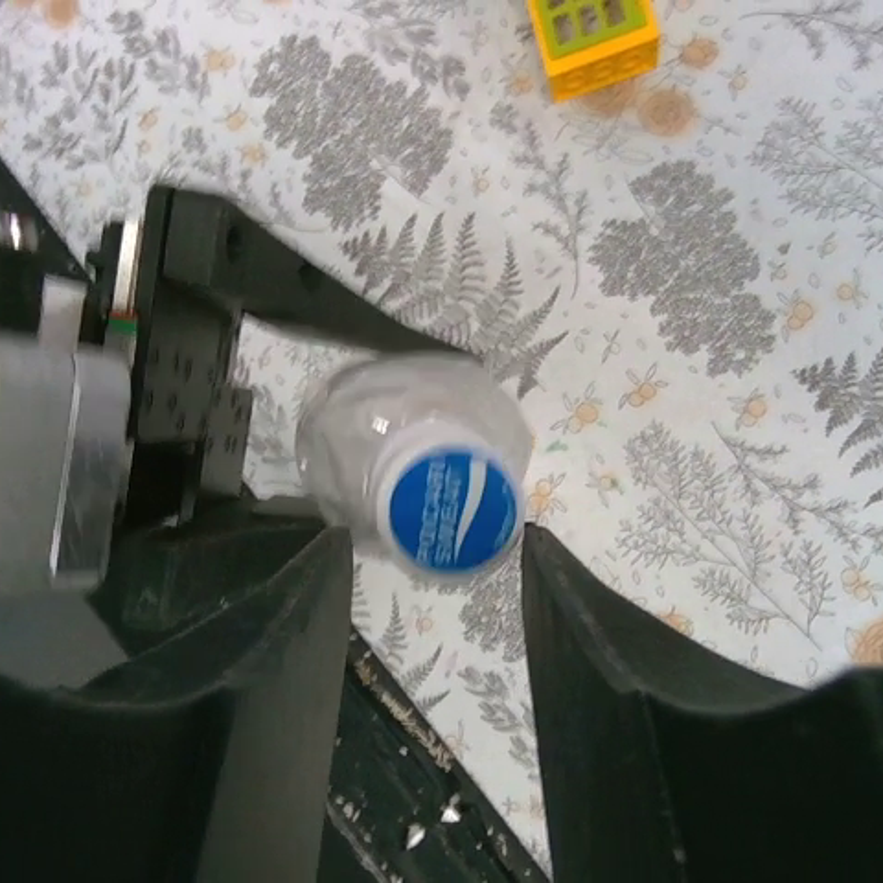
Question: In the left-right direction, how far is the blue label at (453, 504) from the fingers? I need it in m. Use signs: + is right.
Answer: +0.003

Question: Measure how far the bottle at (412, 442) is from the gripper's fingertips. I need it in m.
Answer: 0.023

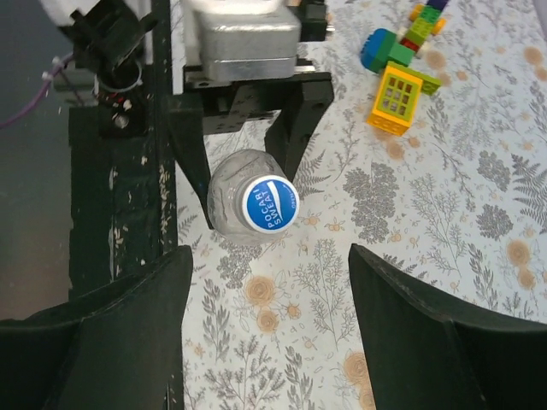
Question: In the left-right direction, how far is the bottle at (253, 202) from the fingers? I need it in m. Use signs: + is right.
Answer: -0.008

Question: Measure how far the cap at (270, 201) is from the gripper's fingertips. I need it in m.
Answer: 0.025

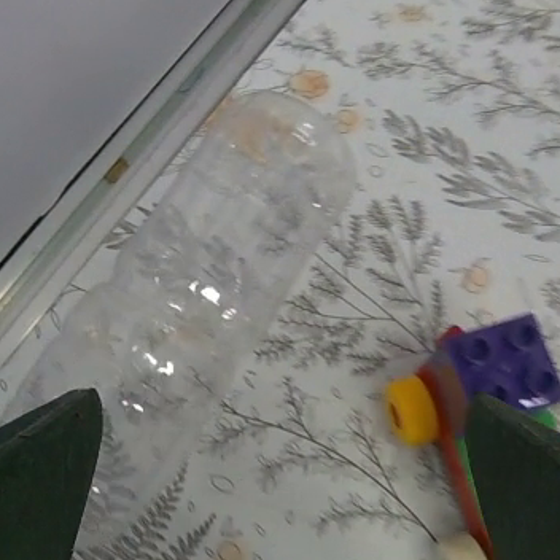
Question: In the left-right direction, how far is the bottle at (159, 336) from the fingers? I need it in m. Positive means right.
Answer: -0.055

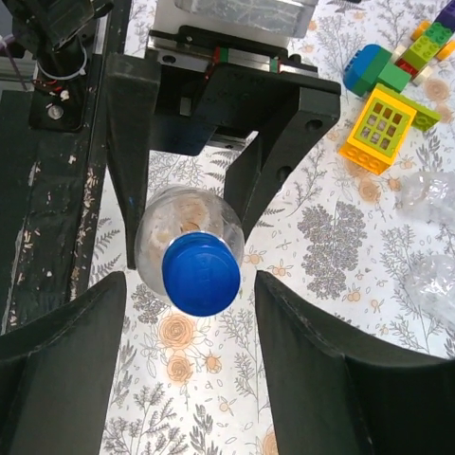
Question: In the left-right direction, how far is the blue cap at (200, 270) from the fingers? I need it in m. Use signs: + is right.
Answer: +0.004

